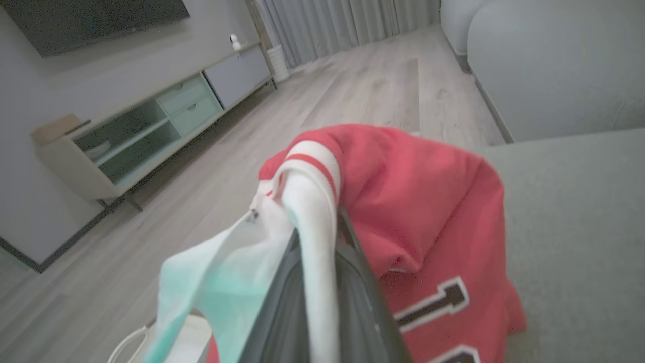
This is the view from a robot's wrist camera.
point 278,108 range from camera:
2090 mm
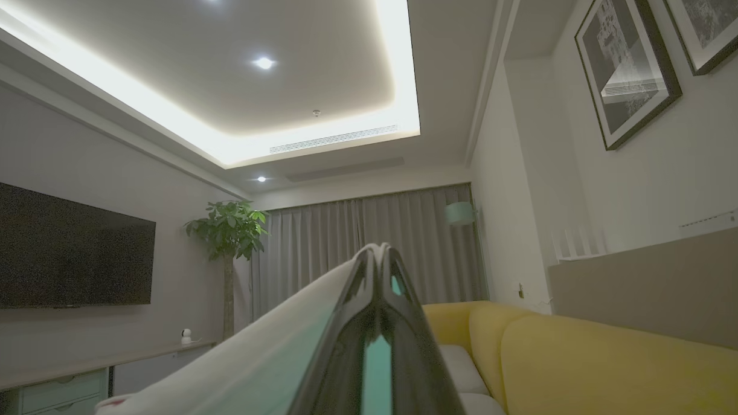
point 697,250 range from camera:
603 mm
